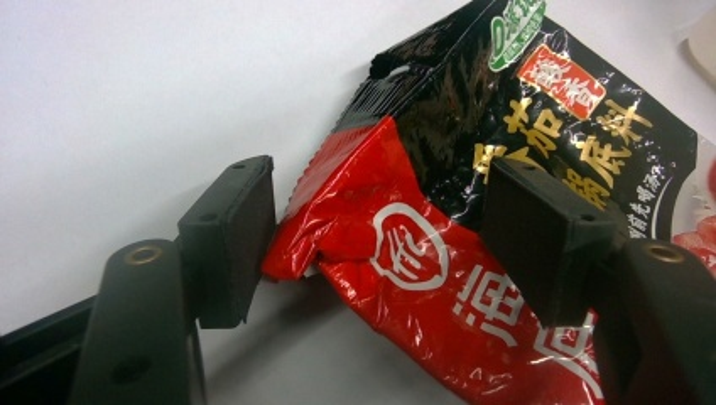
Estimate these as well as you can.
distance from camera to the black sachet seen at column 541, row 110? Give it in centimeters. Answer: 13.3 centimeters.
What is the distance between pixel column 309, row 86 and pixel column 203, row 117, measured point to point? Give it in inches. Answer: 1.6 inches.
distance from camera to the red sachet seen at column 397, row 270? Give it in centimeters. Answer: 9.3 centimeters.
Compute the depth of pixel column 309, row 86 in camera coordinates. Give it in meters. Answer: 0.139 meters.
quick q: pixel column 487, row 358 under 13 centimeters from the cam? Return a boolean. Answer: True
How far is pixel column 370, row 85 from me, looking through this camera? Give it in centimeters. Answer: 11.7 centimeters.
